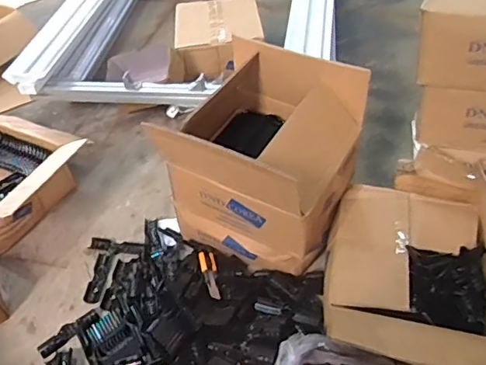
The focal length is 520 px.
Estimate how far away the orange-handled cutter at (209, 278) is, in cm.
108.4
